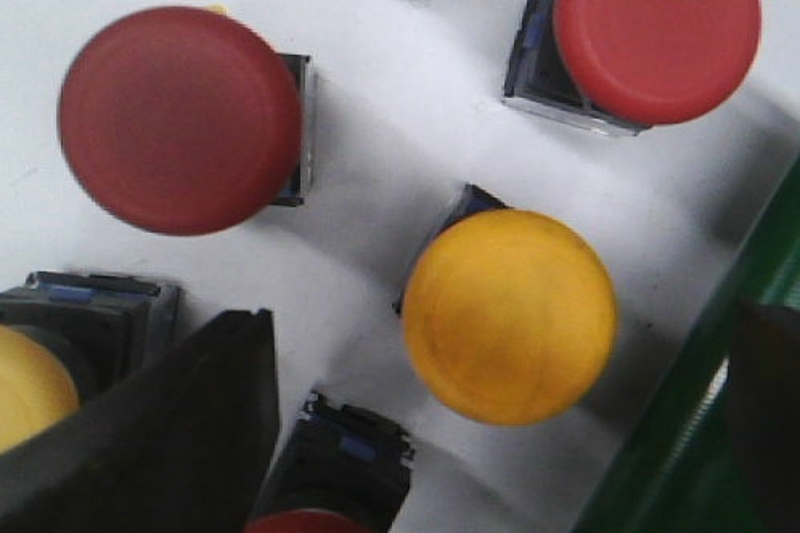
> If the robot pushed the red button at (177, 105) sideways toward the round yellow button at (510, 297), would it push to the right or left, as seen by the camera?
Options: left | right
right
> Which has less clearance from the photo's bottom edge, the round yellow button at (510, 297) or the red button at (177, 105)?
Options: the round yellow button | the red button
the round yellow button
> After turning the image 90 degrees counterclockwise, is the red button at (177, 105) above or below the round yellow button at (510, 297)?
Options: below | above
below
